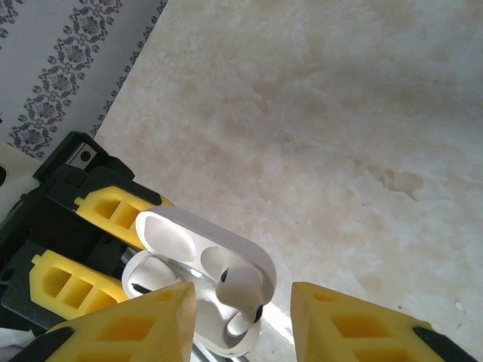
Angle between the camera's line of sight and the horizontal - 60°
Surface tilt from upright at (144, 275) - 61°
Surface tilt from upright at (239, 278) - 61°
